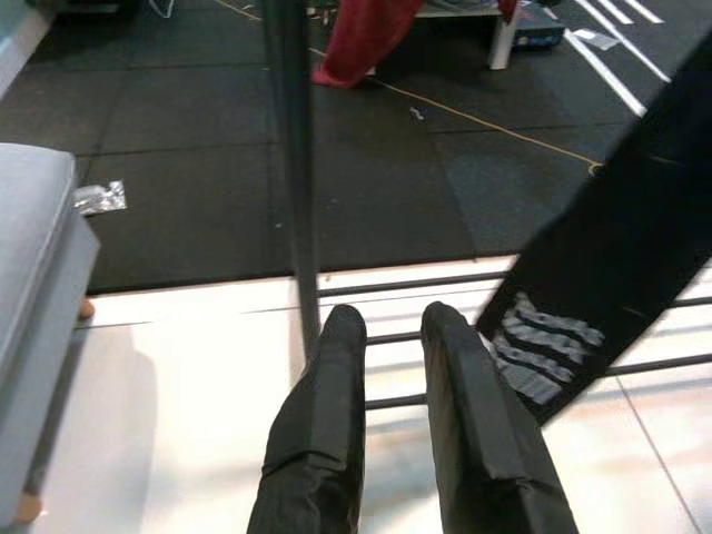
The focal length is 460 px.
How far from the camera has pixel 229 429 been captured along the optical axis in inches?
29.45

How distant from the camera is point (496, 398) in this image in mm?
68

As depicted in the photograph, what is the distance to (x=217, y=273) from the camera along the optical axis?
3.082 ft

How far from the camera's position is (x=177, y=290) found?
924 millimetres

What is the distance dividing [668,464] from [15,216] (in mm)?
1026

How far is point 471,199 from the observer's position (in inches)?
42.65

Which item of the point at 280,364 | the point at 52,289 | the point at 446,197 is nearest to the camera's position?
the point at 52,289

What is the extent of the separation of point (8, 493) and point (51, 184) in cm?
39.2

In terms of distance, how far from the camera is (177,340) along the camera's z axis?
85.0cm

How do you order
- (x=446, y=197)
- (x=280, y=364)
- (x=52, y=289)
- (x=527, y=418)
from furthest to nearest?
(x=446, y=197), (x=280, y=364), (x=52, y=289), (x=527, y=418)

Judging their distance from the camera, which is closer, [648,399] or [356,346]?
[356,346]

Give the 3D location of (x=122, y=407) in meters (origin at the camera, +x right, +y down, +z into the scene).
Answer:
(-0.409, 0.247, 0.768)

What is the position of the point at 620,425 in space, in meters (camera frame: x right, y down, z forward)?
(0.440, 0.275, 0.762)

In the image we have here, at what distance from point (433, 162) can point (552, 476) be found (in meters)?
1.160

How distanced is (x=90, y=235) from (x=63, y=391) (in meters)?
0.290

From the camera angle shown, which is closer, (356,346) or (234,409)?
(356,346)

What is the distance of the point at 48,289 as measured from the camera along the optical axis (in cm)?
59.3

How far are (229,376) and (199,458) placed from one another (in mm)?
144

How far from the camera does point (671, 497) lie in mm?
695

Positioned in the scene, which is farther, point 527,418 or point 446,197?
point 446,197

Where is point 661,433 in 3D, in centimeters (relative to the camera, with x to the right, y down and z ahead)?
(50.6, 28.6, 75.6)

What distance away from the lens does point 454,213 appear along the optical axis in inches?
41.40

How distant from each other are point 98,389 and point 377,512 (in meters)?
0.522
